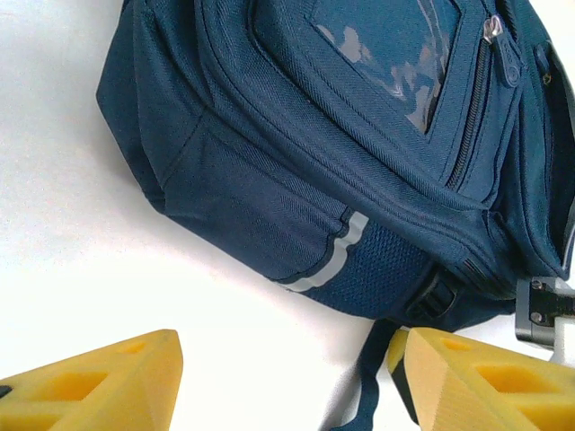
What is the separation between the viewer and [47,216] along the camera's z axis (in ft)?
0.580

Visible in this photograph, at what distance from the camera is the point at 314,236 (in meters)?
0.156

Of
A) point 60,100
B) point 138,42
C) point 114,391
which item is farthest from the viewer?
point 60,100

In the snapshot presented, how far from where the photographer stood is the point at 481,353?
0.074 metres

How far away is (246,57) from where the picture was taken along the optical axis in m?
0.120

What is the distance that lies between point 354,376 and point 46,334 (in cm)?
21.1

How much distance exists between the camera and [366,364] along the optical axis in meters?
0.277

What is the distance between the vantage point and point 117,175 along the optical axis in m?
0.196

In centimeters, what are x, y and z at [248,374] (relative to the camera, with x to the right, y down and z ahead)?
(-2.5, 10.3, 22.7)

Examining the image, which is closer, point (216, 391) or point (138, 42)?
point (138, 42)

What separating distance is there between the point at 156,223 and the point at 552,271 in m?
0.238

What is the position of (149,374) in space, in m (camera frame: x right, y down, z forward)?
(-0.030, 0.034, 0.075)

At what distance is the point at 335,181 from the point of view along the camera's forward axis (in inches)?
5.39

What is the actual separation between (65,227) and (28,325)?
4.9 cm

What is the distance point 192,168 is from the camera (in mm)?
143

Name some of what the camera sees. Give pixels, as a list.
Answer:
- clear window pocket (386,54)

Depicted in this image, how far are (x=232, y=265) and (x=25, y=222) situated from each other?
0.370 ft

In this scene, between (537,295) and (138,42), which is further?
(537,295)
